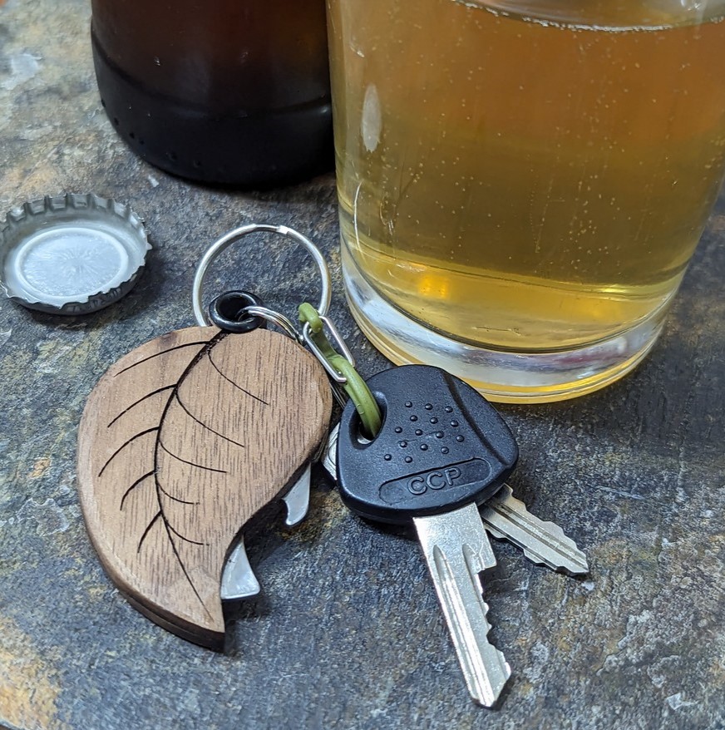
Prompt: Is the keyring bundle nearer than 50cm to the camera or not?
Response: yes

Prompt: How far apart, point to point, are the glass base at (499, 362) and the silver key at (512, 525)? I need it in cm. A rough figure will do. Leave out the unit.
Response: 4

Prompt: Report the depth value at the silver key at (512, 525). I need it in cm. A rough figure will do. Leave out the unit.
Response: 26

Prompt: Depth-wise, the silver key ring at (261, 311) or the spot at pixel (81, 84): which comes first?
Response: silver key ring at (261, 311)

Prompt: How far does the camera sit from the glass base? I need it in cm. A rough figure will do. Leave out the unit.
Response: 28

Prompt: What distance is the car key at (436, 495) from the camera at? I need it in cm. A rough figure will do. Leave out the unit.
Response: 26

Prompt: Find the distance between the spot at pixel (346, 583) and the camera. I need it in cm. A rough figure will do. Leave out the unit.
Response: 26

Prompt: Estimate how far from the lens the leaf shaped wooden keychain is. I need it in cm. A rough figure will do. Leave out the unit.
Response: 26

